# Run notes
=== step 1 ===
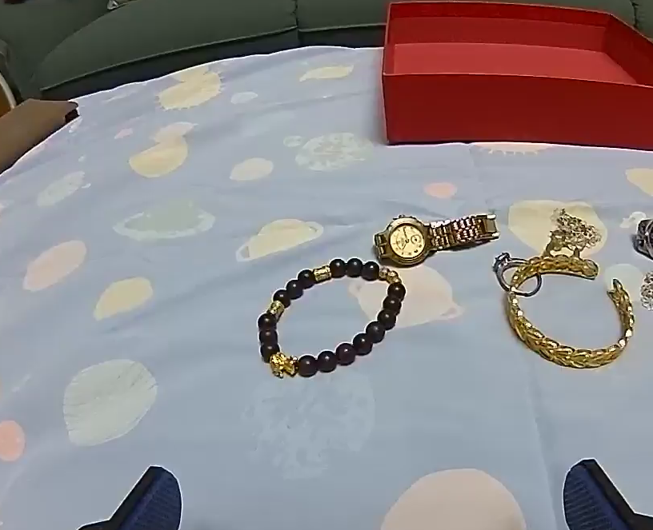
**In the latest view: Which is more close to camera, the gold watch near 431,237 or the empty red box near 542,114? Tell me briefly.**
Pretty sure it's the gold watch.

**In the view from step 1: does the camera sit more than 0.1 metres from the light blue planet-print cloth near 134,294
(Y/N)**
Y.

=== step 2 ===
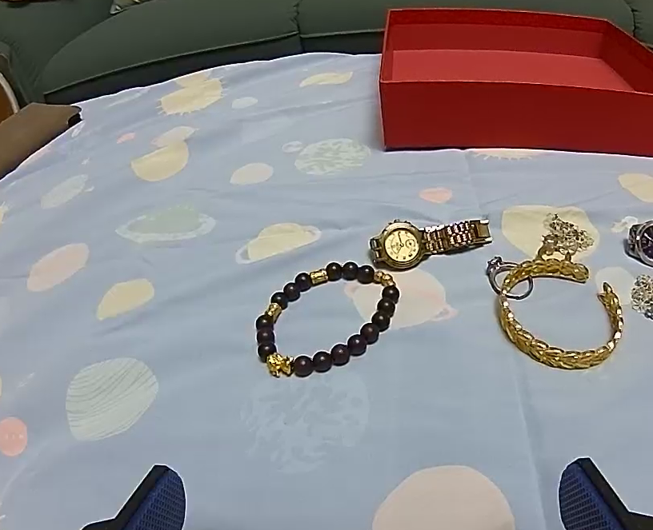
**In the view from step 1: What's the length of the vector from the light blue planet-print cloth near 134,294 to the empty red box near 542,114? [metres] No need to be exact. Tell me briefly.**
Somewhere around 0.27 metres.

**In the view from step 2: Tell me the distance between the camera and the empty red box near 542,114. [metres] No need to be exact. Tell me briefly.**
Maybe 0.29 metres.

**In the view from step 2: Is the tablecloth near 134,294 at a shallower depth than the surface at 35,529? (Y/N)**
N.

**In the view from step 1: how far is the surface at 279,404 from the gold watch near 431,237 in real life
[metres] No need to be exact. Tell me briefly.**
They're about 0.11 metres apart.

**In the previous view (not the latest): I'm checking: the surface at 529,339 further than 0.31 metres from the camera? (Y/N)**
N.

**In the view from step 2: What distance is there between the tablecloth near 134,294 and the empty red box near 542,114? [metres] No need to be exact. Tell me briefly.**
Looks like 0.27 metres.

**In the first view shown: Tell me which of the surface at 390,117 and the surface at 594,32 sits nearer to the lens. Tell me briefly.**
The surface at 390,117 is nearer.

